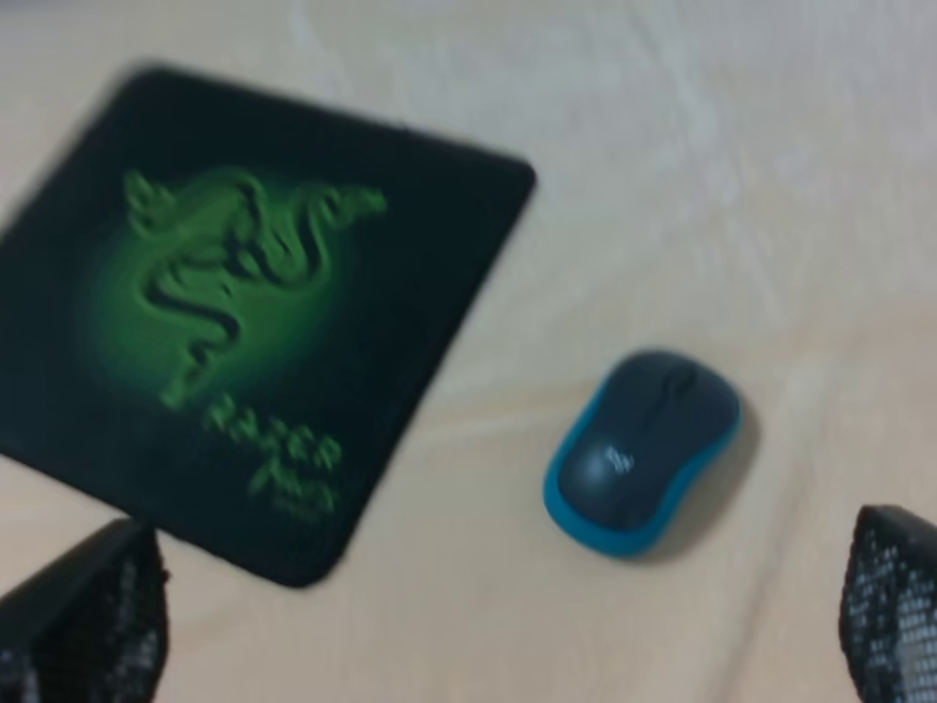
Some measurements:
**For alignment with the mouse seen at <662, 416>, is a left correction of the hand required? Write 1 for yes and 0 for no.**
0

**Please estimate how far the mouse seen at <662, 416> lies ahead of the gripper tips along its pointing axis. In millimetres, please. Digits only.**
223

